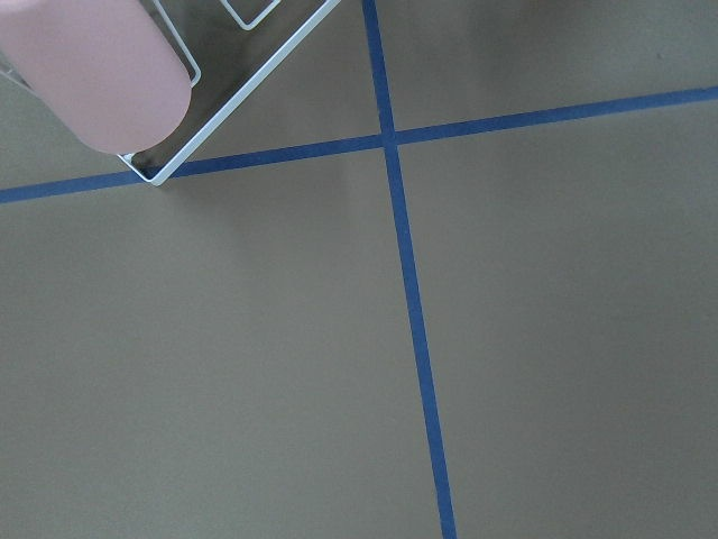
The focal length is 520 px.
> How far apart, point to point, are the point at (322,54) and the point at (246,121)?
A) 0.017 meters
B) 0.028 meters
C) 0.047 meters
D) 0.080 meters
D)
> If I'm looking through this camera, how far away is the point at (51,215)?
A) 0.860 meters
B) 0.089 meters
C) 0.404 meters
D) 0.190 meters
C)
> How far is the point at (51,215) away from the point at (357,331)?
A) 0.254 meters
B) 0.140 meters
A)
